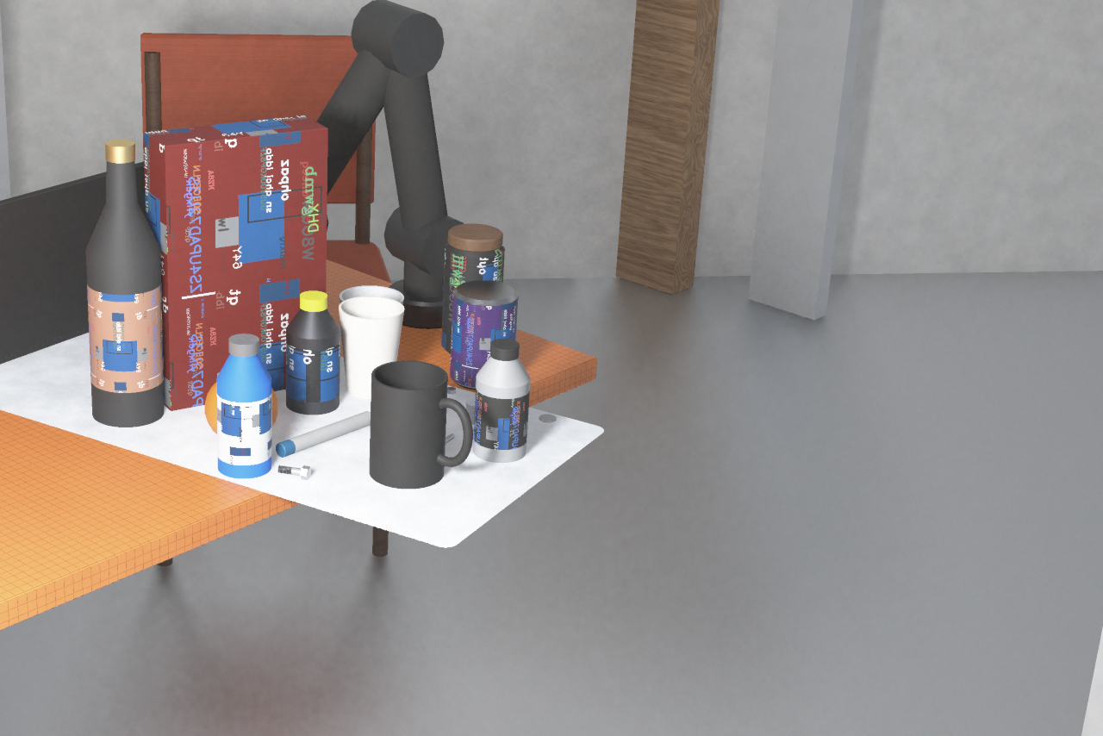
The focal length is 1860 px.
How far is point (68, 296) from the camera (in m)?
2.15
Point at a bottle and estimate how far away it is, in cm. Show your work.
Pixel: (124, 302)
Endpoints: (120, 139), (127, 426)
Size in the image = sqrt((127 - 120)^2 + (426 - 139)^2) = 287 px
Real size: about 30.7 cm
Distance from the camera = focal length * real size / size in the image = 1860 * 30.7 / 287 = 199.0 cm
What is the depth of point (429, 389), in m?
1.85
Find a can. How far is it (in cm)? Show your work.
Pixel: (479, 326)
Endpoints: (452, 334), (515, 336)
Size in the image = sqrt((515 - 452)^2 + (336 - 334)^2) = 63 px
Real size: about 7.2 cm
Distance from the camera = focal length * real size / size in the image = 1860 * 7.2 / 63 = 212.6 cm
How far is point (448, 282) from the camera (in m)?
2.18
